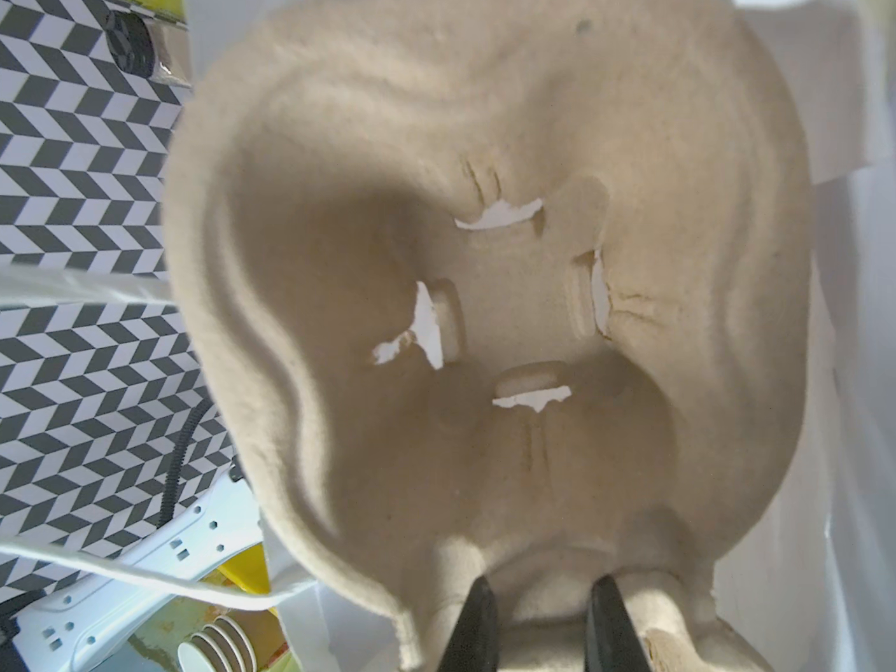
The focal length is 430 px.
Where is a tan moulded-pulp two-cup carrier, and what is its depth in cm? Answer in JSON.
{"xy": [488, 191], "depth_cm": 8.3}
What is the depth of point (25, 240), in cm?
46.0
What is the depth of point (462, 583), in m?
0.09
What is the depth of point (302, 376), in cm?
8.1
